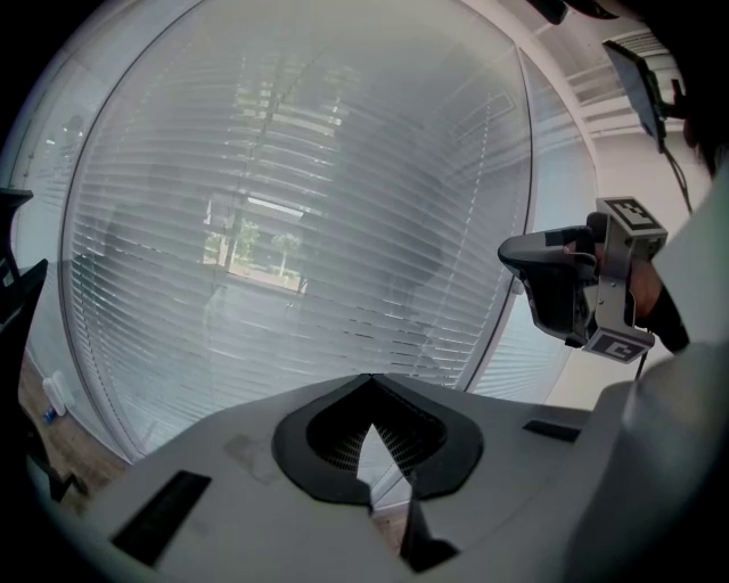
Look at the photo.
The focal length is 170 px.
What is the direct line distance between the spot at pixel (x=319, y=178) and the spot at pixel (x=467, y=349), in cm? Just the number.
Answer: 43.7
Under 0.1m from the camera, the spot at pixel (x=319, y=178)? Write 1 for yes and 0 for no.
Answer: 0
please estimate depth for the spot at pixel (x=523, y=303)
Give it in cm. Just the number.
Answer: 36.1
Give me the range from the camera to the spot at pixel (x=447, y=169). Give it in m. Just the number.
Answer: 0.255
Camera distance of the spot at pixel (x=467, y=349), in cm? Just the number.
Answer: 34.9
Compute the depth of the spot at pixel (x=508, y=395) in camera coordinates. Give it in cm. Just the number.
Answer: 45.6
